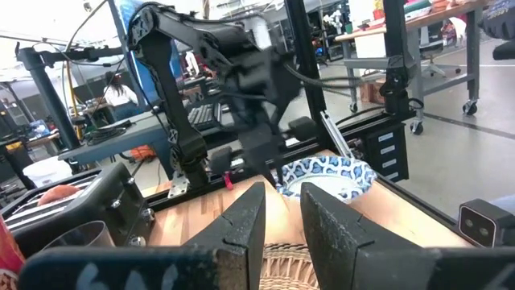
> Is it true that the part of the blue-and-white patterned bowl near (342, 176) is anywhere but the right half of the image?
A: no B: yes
A
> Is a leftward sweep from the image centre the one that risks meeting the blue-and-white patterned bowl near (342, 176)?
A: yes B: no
B
